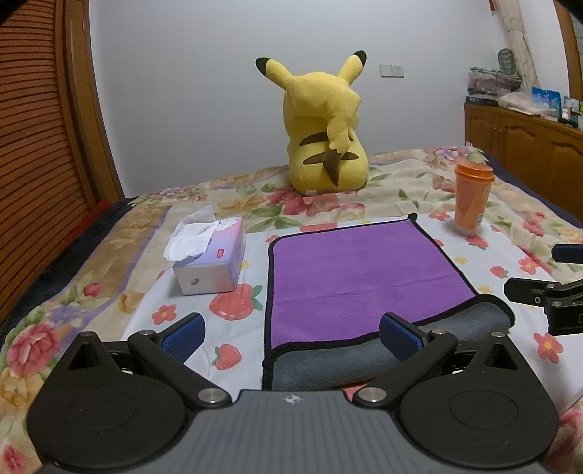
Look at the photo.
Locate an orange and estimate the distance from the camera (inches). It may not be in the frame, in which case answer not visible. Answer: not visible
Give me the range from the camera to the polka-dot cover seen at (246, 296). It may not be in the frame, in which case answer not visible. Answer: not visible
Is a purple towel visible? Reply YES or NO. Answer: YES
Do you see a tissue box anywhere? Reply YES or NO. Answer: YES
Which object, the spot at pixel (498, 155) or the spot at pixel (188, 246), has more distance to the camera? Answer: the spot at pixel (498, 155)
